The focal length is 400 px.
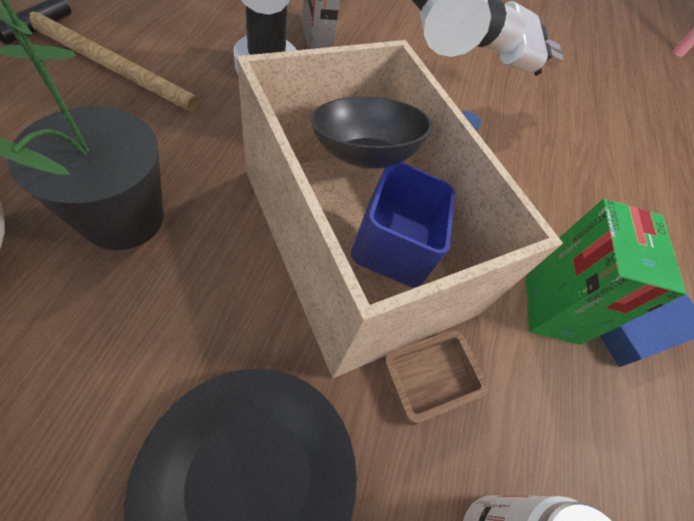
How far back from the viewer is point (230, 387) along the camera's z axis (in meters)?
0.389

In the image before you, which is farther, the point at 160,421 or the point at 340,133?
the point at 340,133

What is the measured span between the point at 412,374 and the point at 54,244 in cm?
42.0

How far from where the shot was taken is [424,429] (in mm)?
414

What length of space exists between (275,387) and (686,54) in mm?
1249

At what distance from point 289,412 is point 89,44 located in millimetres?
589

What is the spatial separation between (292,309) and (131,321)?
16.5 cm

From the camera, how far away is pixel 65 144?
1.257 feet

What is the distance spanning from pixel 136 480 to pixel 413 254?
0.302 metres

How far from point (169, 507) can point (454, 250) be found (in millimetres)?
383

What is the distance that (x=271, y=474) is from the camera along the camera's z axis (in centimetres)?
37.0

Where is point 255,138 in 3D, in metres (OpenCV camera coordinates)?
(-0.099, -0.132, 0.430)

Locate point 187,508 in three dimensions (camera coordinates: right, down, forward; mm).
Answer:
(-136, 212, 348)

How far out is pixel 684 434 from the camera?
45.6cm

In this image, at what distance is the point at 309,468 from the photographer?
37.7 centimetres

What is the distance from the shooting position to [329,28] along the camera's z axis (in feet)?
2.177

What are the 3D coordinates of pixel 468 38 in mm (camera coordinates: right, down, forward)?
(145, -266, 464)

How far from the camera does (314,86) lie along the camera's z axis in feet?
1.497

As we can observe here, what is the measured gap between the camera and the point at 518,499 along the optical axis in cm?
32.3

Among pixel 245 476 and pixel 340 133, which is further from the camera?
pixel 340 133
